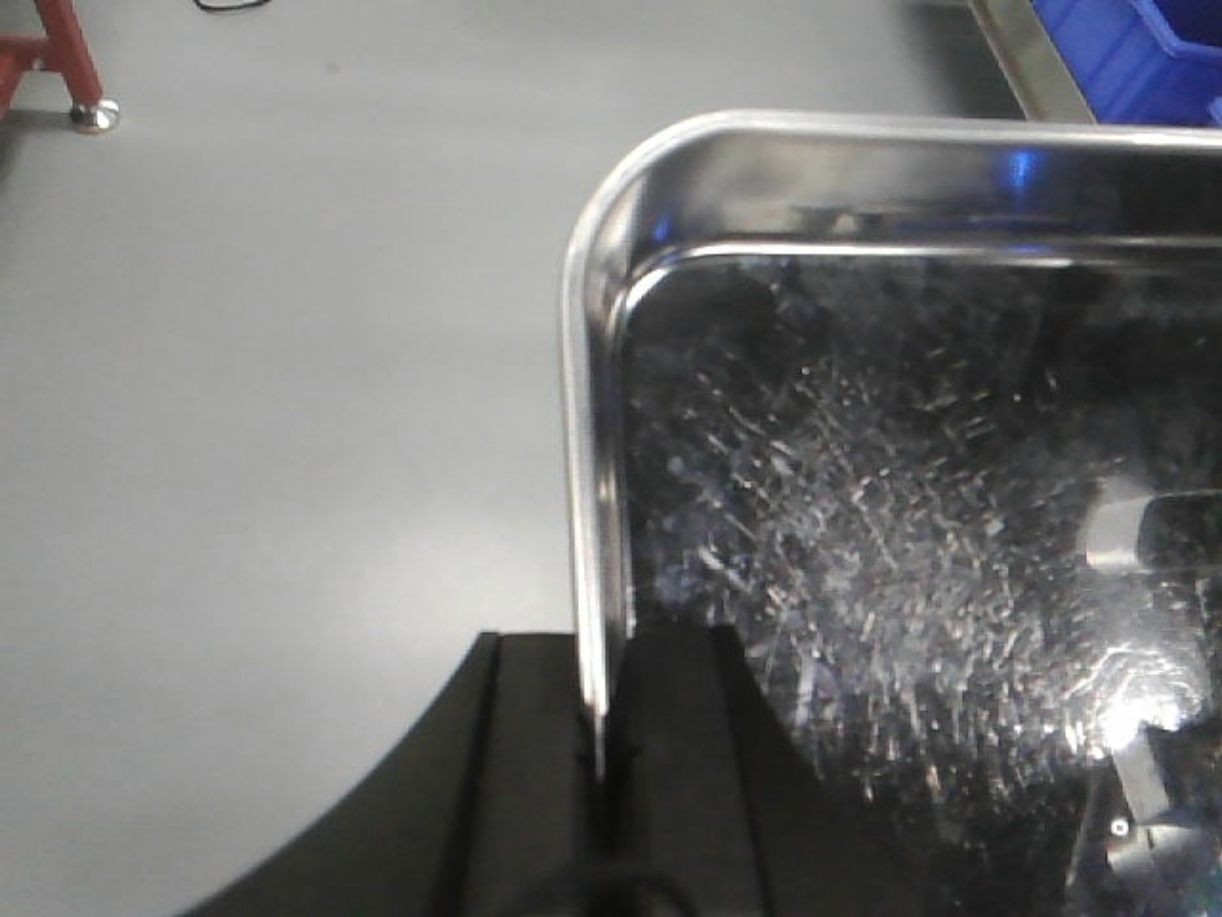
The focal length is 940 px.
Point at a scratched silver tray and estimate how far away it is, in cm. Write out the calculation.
Position in the image: (892, 371)
Opposite edges: (892, 123), (892, 847)
Span in the image = 847 − 123 = 724 px
True span ≈ 13.6 cm
Depth = focal length × true span / span in the image = 940 × 13.6 / 724 = 17.7 cm
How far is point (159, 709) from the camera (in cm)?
115.1
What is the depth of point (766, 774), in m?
0.093
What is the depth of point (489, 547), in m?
1.378
